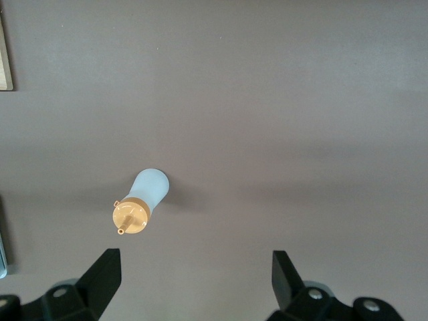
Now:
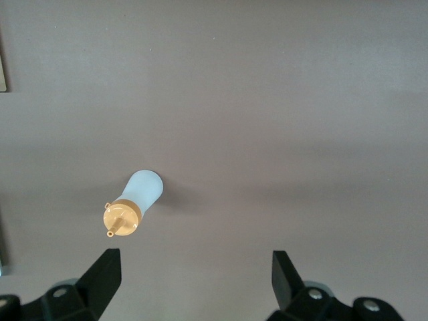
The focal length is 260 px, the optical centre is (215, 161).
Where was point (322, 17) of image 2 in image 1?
[327, 16]
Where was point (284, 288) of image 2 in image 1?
on the gripper
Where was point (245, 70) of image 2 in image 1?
[251, 69]
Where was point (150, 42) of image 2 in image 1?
[157, 41]
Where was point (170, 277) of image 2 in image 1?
[175, 276]
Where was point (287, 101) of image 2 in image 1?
[293, 100]
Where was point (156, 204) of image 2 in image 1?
[162, 202]
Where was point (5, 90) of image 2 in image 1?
[11, 89]
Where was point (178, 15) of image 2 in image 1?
[185, 14]
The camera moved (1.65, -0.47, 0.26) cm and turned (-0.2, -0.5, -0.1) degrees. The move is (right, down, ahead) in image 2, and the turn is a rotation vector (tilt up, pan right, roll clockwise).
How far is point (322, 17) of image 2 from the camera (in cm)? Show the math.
In image 1: (327, 16)
Lens distortion: small
Without the rotation = (327, 16) rotated by (0.2, 0.5, 0.1) degrees = (330, 14)
Disparity in x = 330 - 322 = 8 px, too small to triangulate
Depth ≈ 46.7 cm
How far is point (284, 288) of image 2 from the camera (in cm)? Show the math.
In image 1: it moves with the camera, so can't triangulate
Depth ≈ 12.1 cm
